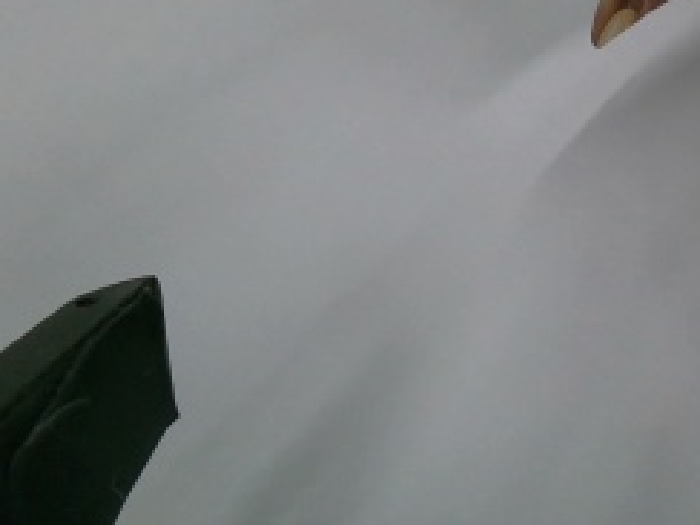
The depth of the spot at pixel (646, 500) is 6.5 inches.
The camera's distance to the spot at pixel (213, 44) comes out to 9.0 inches.
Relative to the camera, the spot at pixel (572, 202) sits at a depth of 8.2 inches.
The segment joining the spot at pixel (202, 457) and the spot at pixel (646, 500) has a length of 4.8 inches.
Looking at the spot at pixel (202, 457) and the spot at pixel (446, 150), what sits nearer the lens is the spot at pixel (202, 457).
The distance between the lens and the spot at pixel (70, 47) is 8.8 inches.
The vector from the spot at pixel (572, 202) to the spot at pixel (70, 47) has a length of 7.2 inches.
